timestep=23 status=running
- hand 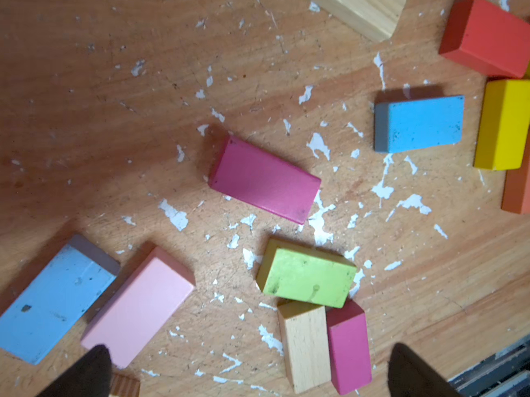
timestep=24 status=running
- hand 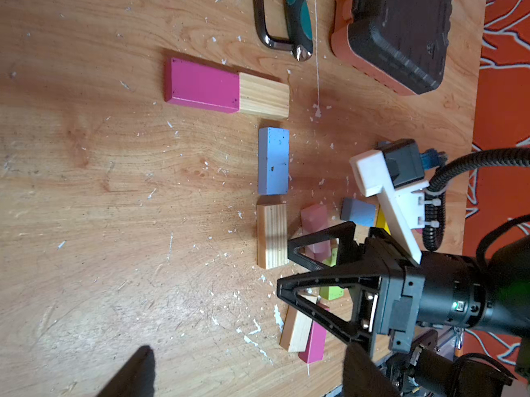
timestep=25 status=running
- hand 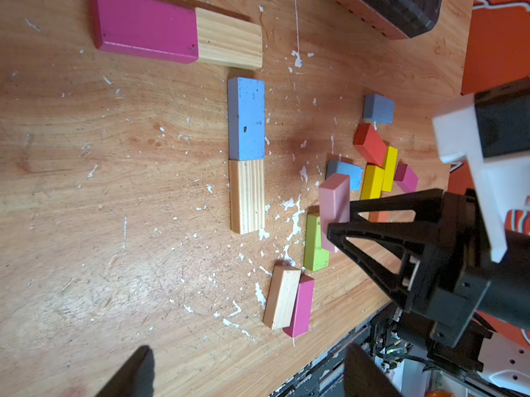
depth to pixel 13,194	5 inches
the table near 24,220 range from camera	6 inches
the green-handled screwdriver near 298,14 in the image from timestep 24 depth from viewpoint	10 inches
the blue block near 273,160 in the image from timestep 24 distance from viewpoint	10 inches
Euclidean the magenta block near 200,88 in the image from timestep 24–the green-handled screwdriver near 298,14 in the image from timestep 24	5 inches
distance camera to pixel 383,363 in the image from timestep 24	18 inches
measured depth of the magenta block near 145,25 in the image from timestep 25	6 inches
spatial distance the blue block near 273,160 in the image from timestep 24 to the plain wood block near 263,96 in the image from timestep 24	2 inches
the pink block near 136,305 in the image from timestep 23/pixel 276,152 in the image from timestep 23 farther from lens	pixel 276,152 in the image from timestep 23
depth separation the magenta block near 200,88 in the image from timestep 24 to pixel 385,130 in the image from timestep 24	8 inches
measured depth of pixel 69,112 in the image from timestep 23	5 inches
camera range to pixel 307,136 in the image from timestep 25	12 inches
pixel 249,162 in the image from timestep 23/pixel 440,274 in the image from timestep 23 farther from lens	pixel 440,274 in the image from timestep 23
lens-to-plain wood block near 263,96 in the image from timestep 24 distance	10 inches
